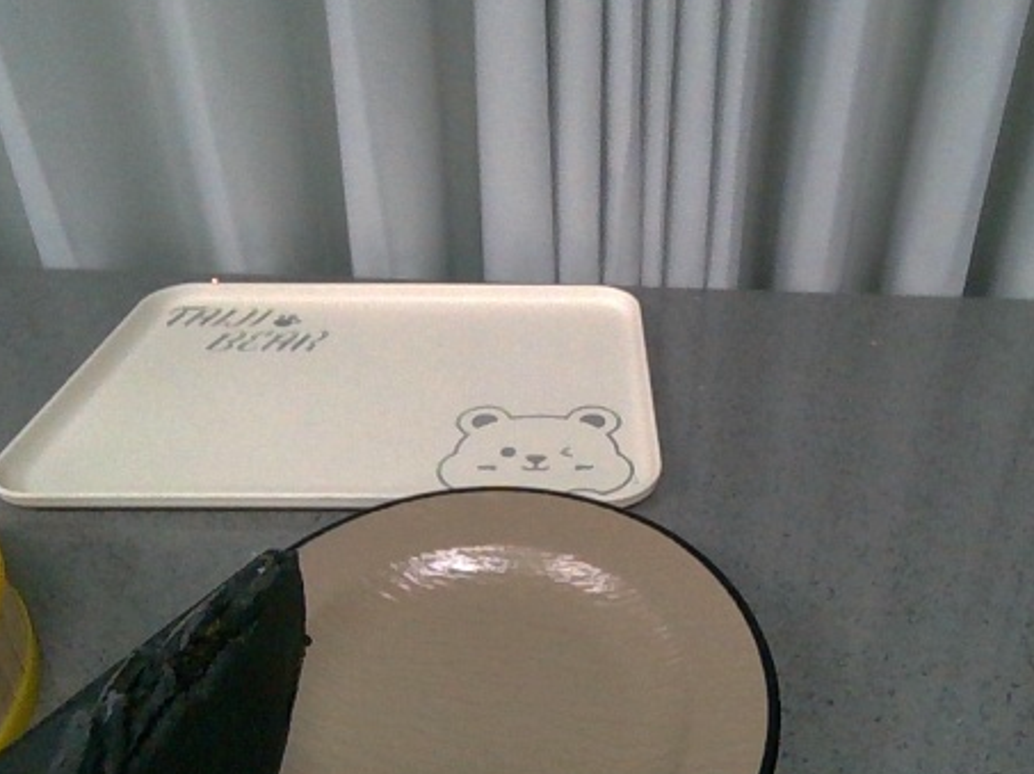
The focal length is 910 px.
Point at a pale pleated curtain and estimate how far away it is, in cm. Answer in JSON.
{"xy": [761, 46], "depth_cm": 65.4}
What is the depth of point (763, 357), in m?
0.650
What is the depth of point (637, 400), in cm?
58.6
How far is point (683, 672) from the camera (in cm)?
35.9
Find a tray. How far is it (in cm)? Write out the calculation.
Location: (307, 400)
Edges: (55, 394), (651, 394)
Apparent size = 651 - 55 = 596 px
Actual size ≈ 37.9 cm
Depth = focal length × actual size / apparent size = 910 × 37.9 / 596 = 57.9 cm
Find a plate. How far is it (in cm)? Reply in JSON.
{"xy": [512, 734], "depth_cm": 35.3}
